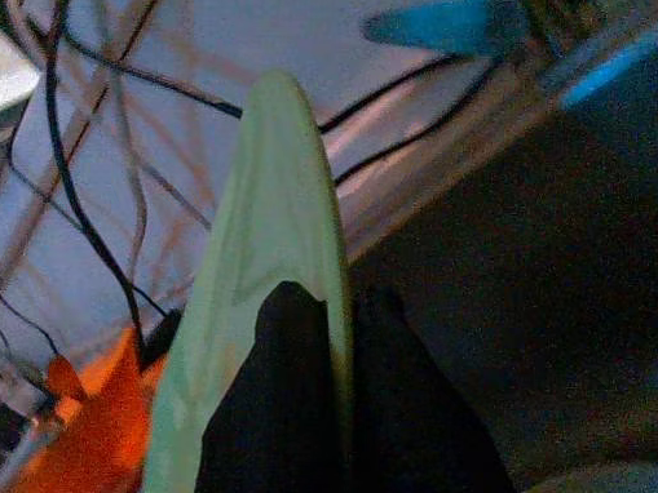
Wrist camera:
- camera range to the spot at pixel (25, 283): 57 cm
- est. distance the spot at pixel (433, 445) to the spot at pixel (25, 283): 63 cm
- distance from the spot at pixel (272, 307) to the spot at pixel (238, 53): 31 cm
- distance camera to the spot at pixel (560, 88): 24 cm
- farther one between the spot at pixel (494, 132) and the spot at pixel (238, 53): The spot at pixel (238, 53)
